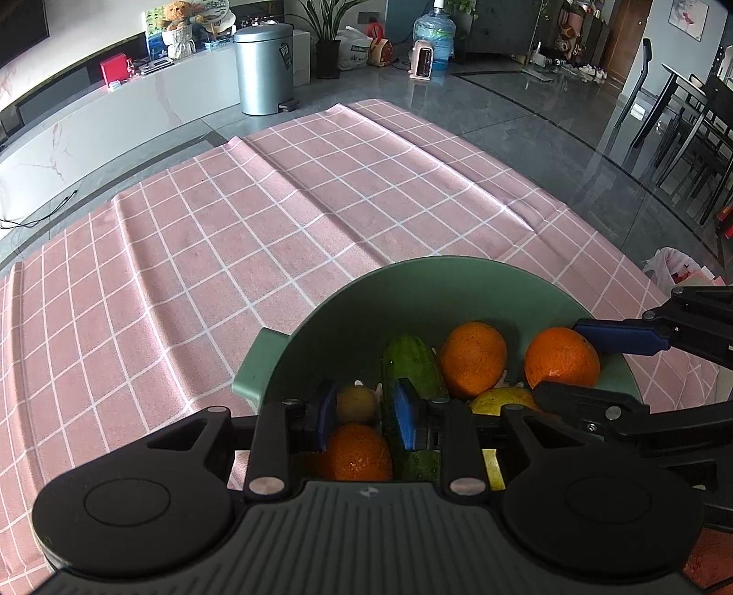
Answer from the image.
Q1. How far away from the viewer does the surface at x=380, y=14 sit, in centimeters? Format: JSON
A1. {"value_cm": 166.5}

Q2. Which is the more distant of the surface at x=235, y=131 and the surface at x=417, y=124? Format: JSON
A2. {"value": "surface at x=235, y=131"}

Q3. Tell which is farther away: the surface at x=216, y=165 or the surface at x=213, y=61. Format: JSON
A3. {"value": "surface at x=213, y=61"}

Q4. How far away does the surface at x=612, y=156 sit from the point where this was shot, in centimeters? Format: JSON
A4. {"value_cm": 152.8}

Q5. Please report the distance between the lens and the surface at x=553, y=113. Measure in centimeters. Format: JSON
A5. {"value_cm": 172.6}

